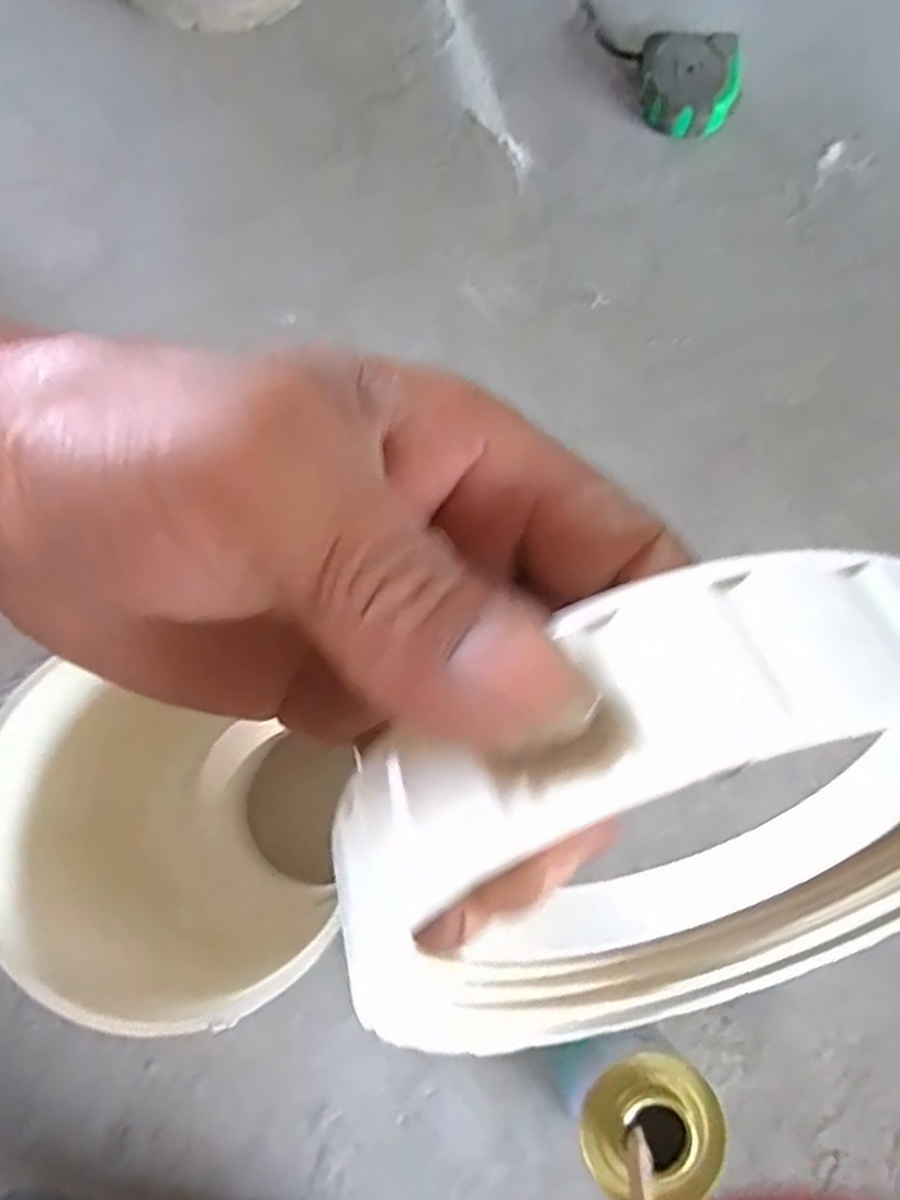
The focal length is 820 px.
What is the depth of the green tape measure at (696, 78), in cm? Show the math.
Endpoints: (689, 32), (689, 138)
Actual size ≈ 9.0 cm
Size in pixels = 138 - 32 = 106 px
Distance = focal length × actual size / size in pixels = 820 × 9.0 / 106 = 69.6 cm
